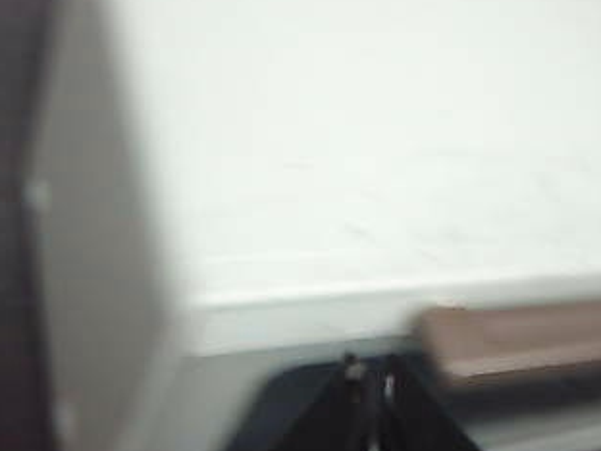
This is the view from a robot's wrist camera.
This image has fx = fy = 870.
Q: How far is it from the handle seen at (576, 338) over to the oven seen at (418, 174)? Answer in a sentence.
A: My estimate is 3.1 inches.
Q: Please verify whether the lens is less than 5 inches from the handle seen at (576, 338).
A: no
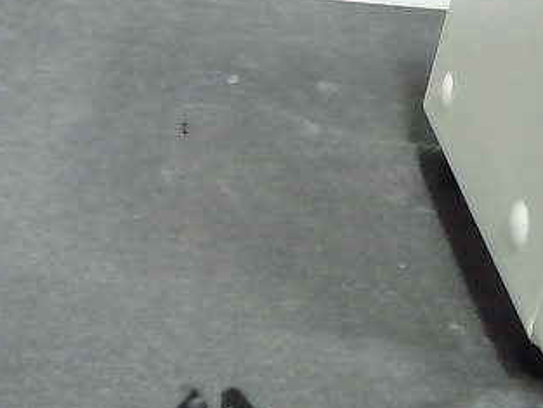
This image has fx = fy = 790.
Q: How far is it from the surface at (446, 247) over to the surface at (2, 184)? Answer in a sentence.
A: My estimate is 8.6 inches.
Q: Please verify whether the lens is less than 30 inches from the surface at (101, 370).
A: yes
